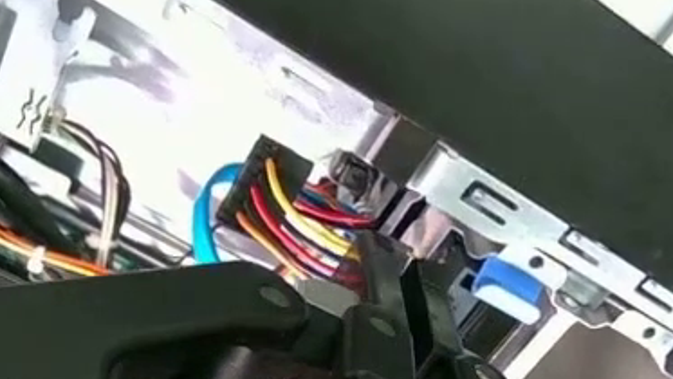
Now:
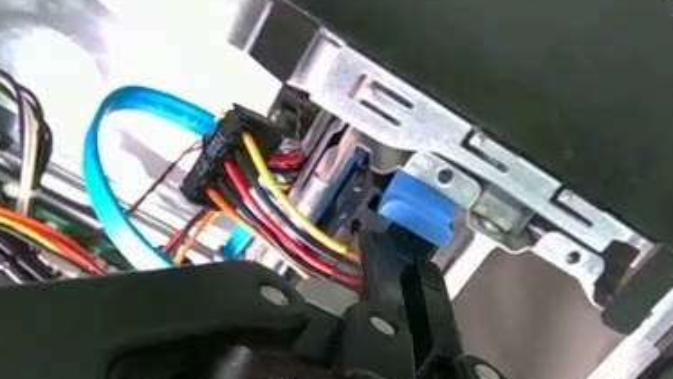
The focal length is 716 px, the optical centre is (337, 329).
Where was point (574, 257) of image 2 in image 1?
[650, 332]
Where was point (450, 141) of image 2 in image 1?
[548, 239]
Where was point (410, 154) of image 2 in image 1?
[506, 245]
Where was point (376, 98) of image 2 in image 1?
[485, 201]
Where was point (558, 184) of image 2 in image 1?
[643, 276]
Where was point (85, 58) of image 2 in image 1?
[154, 108]
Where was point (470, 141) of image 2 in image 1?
[566, 239]
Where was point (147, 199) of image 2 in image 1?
hidden
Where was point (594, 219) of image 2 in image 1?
out of view
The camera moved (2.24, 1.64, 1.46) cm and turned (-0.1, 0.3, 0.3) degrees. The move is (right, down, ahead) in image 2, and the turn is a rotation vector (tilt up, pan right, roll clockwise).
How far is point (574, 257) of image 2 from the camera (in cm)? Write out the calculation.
In image 1: (650, 332)
Lens distortion: small
With the camera's turn undone = (650, 332) rotated by (0.1, -0.3, -0.3) degrees = (646, 329)
Parallax in x = 646 - 574 = 72 px
Pixels from centre = 646 - 337 = 309 px
Depth = (focal length × move right - pixels from centre × move ahead) / parallax = (716 × 2.24 - 309 × 1.46) / 72 = (1603.84 - 451.14) / 72 = 1152.7 / 72 = 16.0 cm
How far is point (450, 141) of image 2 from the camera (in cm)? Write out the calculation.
In image 1: (548, 239)
Lens distortion: small
With the camera's turn undone = (548, 239) rotated by (0.1, -0.3, -0.3) degrees = (544, 237)
Parallax in y = 237 - 141 = 96 px
Pixels from centre = 237 - 329 = -92 px
Depth = (focal length × move down - pixels from centre × move ahead) / parallax = (716 × 1.64 - (-92) × 1.46) / 96 = (1174.24 - (-134.32)) / 96 = 1308.56 / 96 = 13.6 cm
